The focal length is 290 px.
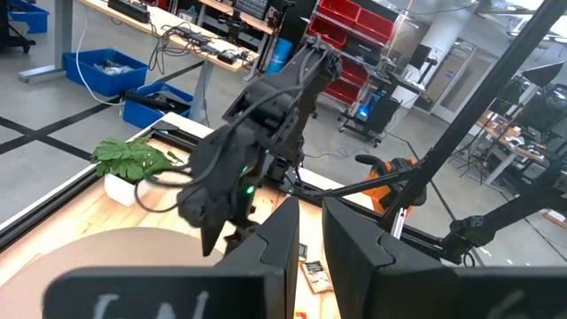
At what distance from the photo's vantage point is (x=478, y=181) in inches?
182.08

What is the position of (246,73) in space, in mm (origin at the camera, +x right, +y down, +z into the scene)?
(-612, -1379, 4483)

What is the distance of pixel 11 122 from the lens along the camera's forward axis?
1799mm

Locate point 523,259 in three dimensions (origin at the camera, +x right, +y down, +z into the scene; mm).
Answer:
(2538, 1038, 3036)

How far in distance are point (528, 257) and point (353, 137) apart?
2.399m

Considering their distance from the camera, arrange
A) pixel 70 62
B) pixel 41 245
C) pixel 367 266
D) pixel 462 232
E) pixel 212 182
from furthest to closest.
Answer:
1. pixel 70 62
2. pixel 462 232
3. pixel 41 245
4. pixel 212 182
5. pixel 367 266

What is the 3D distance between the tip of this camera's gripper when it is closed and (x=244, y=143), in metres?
0.223

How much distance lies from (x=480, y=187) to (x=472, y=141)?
97.8 centimetres

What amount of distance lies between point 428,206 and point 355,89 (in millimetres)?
1974

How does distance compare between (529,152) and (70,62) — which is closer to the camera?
(70,62)

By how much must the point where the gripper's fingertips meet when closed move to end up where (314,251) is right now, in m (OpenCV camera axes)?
(0.058, 0.195, 0.581)

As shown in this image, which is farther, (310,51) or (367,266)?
(310,51)

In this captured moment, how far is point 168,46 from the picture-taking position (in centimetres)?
189.2

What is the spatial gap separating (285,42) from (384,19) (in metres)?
1.445

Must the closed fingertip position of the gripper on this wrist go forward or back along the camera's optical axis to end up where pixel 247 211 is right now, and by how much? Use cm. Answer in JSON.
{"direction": "forward", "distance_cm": 30.4}

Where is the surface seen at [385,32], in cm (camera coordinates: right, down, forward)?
(143.1, -185.9, 408.3)

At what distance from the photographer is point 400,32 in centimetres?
426.2

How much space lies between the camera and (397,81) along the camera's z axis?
361.2 cm

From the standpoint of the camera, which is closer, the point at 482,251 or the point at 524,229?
the point at 482,251

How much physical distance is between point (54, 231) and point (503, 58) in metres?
0.948

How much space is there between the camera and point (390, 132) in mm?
4571

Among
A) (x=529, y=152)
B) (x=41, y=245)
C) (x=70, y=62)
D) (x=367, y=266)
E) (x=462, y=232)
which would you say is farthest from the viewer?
(x=529, y=152)

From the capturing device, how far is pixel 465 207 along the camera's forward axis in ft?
11.519

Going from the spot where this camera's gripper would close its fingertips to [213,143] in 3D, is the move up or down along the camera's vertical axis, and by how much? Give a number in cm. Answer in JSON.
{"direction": "up", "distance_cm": 3.9}

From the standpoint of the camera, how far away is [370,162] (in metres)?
2.442

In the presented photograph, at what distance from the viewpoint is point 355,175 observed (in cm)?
308.3

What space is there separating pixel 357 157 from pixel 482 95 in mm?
1997
